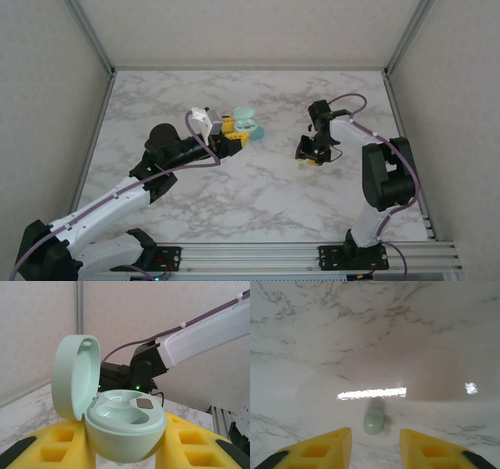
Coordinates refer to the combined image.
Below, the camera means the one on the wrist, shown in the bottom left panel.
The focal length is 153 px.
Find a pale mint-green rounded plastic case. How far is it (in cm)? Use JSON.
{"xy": [121, 426], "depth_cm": 5.8}
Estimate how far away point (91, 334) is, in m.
0.82
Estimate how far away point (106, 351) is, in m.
0.82
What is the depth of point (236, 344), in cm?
57.0
